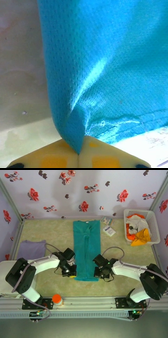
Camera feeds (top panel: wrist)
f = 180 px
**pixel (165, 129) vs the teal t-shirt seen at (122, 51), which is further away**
Pixel (165, 129)

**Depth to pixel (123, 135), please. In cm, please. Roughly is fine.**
14 cm

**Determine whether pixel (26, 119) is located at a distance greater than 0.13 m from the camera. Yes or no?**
No

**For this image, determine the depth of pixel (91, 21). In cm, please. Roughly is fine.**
8 cm

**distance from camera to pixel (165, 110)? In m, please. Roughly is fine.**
0.15 m

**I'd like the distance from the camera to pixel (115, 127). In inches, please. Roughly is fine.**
5 in

